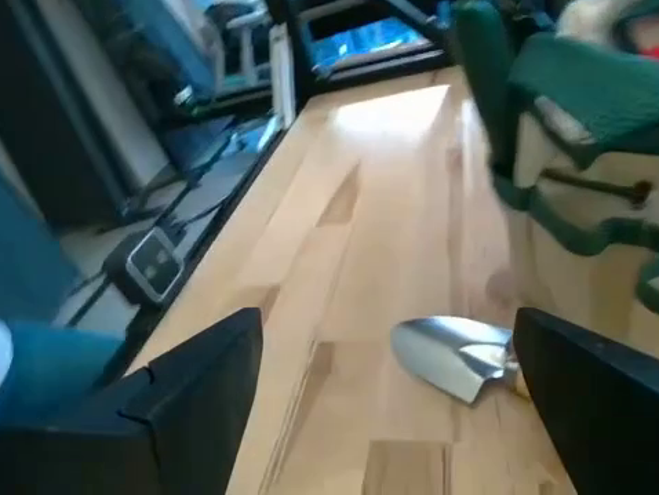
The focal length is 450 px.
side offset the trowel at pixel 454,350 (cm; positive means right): 4.3
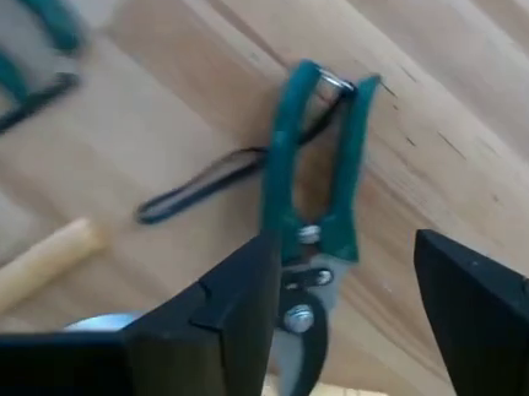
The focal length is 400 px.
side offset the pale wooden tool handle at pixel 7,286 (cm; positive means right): -15.2
